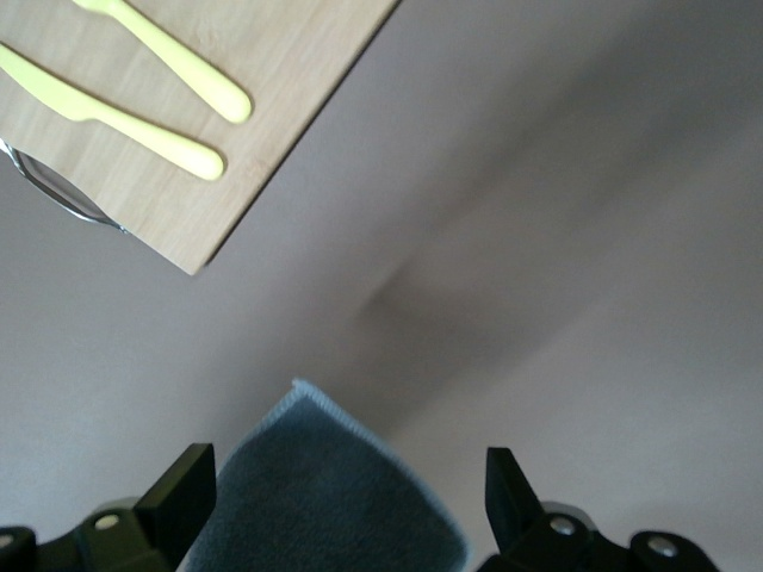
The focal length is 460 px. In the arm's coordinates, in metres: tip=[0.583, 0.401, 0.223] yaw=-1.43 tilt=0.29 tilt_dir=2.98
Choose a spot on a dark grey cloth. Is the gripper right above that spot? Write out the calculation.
Dark grey cloth: pixel (316, 497)
Spot straight below the gripper: (392, 255)
Offset right in the picture ≈ -0.016 m
Offset up in the picture ≈ -0.026 m
Picture right, in the arm's axes = (cos(yaw), sin(yaw)) = (cos(-1.43), sin(-1.43)) = (0.140, -0.990)
Picture up, in the arm's axes = (-sin(yaw), cos(yaw)) = (0.990, 0.140)
Move = offset right · picture right + offset up · picture up = -0.016 · (0.140, -0.990) + (-0.026) · (0.990, 0.140) = (-0.028, 0.012) m
Target = tip + move = (0.583, 0.401) + (-0.028, 0.012) = (0.555, 0.413) m
Distance to move = √((-0.028)² + 0.012²) = 0.030 m
Lined up (within 0.02 m)? 0.030 ≥ 0.02, so no
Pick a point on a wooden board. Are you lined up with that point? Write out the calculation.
Wooden board: pixel (287, 50)
Spot straight below the gripper: (392, 255)
Offset right in the picture ≈ -0.068 m
Offset up in the picture ≈ 0.147 m
Picture right, in the arm's axes = (cos(yaw), sin(yaw)) = (cos(-1.43), sin(-1.43)) = (0.140, -0.990)
Picture up, in the arm's axes = (-sin(yaw), cos(yaw)) = (0.990, 0.140)
Move = offset right · picture right + offset up · picture up = -0.068 · (0.140, -0.990) + 0.147 · (0.990, 0.140) = (0.136, 0.088) m
Target = tip + move = (0.583, 0.401) + (0.136, 0.088) = (0.719, 0.489) m
Distance to move = √(0.136² + 0.088²) = 0.162 m
Lined up (within 0.02 m)? 0.162 ≥ 0.02, so no
